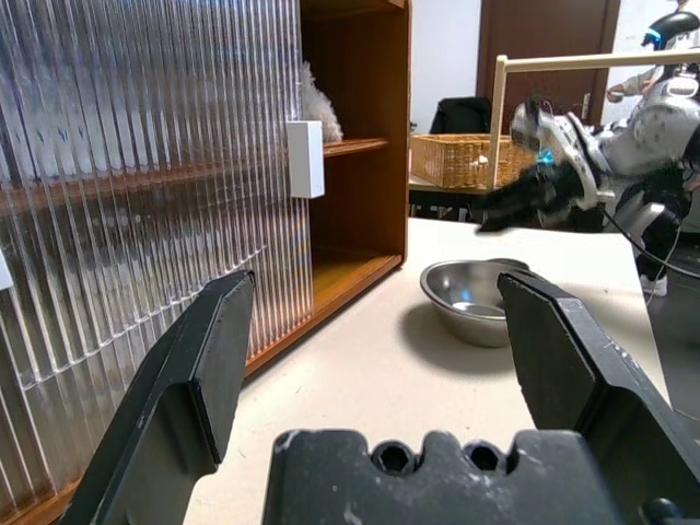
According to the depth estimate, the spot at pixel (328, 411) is 30.8cm from the camera.
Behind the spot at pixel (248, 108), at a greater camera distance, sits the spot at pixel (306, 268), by 8.2cm.
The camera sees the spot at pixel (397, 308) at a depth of 46.3cm.
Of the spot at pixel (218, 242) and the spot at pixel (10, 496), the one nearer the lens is the spot at pixel (10, 496).
